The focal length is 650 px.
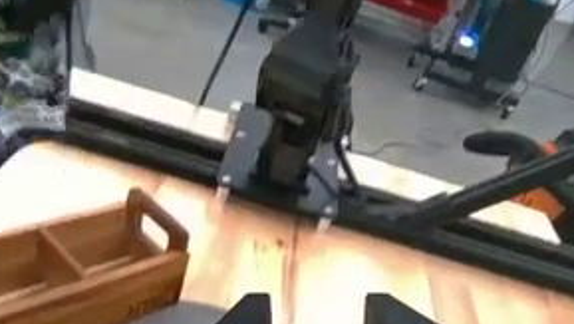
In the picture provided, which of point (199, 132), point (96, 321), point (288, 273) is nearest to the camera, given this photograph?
point (96, 321)

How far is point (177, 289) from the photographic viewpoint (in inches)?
18.94

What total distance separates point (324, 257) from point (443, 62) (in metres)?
3.82

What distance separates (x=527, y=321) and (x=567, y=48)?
16.811ft

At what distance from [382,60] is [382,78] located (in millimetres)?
371

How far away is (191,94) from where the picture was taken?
114.32 inches

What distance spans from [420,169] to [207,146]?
2424 millimetres

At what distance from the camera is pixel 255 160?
2.255 ft

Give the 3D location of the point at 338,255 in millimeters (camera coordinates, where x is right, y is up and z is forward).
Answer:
(50, -92, 625)

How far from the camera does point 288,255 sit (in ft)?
1.97

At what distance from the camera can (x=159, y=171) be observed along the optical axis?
2.155 feet

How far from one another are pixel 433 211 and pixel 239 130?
0.23 m

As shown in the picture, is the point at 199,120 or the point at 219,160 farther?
the point at 199,120

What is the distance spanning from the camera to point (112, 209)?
0.49 m

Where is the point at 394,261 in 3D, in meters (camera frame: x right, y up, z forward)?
(0.107, -0.100, 0.644)

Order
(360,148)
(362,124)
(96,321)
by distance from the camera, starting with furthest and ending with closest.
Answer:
(362,124) → (360,148) → (96,321)

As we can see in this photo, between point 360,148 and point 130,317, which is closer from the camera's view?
point 130,317

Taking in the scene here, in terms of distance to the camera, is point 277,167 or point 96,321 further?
point 277,167

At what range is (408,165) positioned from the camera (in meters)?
3.02

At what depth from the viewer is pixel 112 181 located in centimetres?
61.8

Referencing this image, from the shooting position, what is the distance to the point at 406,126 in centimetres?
345.5

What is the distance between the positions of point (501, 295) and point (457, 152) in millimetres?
2801

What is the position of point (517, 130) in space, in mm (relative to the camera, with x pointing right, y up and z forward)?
(1351, 179, 3861)
